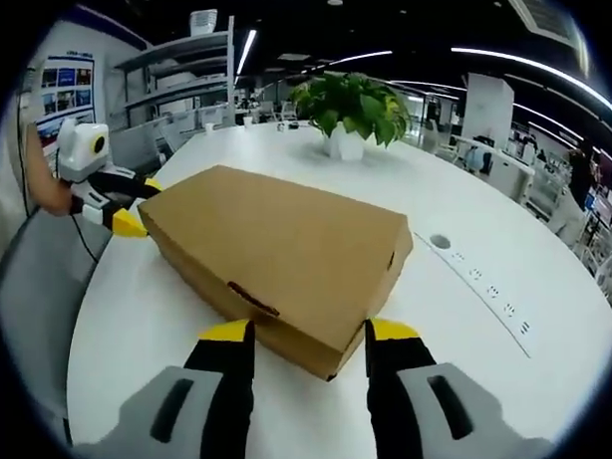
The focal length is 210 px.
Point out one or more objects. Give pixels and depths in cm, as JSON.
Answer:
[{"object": "box", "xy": [278, 253], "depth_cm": 14.1}, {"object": "plant", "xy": [348, 108], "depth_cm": 51.0}, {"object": "round socket cover", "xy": [440, 241], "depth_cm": 30.4}]

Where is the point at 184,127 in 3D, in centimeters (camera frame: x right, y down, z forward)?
(-135.3, -113.1, 186.2)

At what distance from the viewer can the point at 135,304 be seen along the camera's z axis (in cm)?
19.4

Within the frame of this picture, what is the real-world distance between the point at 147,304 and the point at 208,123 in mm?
1437

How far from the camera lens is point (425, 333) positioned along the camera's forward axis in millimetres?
178

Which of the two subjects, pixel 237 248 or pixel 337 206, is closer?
pixel 237 248

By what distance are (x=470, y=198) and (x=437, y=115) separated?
587.6 centimetres

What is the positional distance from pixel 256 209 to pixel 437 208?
15.61 inches

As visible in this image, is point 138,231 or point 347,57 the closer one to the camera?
point 138,231

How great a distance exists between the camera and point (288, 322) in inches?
3.91

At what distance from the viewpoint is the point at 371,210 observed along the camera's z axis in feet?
0.59

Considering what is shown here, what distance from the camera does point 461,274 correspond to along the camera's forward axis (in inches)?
9.46

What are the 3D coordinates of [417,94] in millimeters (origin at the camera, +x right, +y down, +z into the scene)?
(3296, -4055, 4660)

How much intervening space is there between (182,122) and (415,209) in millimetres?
2432

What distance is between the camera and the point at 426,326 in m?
0.18

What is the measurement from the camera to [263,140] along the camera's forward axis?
913mm

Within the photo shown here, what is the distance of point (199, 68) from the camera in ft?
8.38

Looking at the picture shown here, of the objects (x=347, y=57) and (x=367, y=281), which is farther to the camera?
(x=347, y=57)
